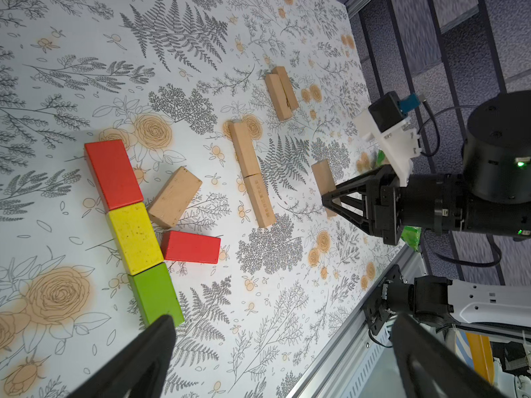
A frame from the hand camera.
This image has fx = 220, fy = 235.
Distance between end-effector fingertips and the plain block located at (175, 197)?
approx. 7.5 inches
